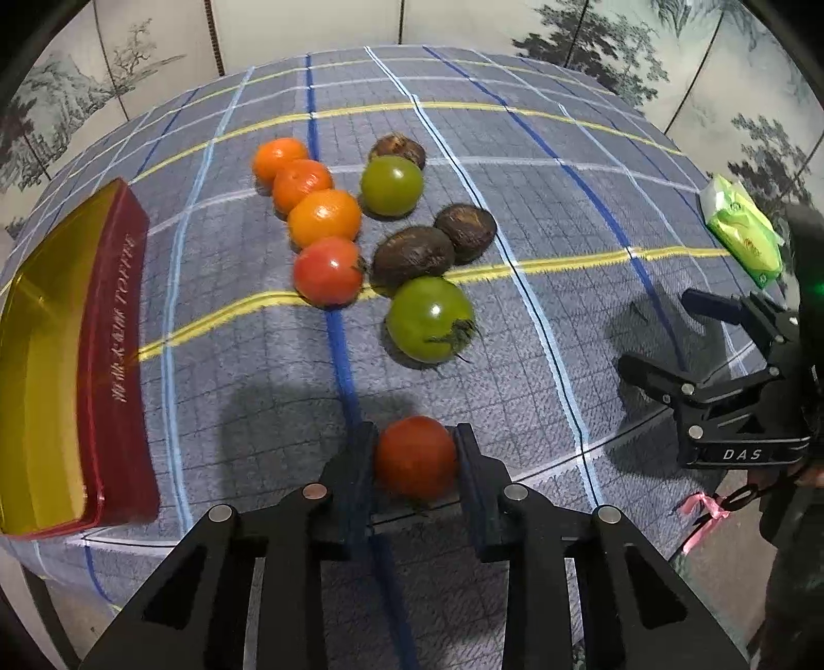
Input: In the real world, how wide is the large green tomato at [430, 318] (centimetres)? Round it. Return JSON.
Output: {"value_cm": 3}
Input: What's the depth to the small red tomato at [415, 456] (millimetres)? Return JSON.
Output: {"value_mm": 98}
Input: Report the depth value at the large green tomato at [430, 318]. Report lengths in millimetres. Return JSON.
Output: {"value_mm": 119}
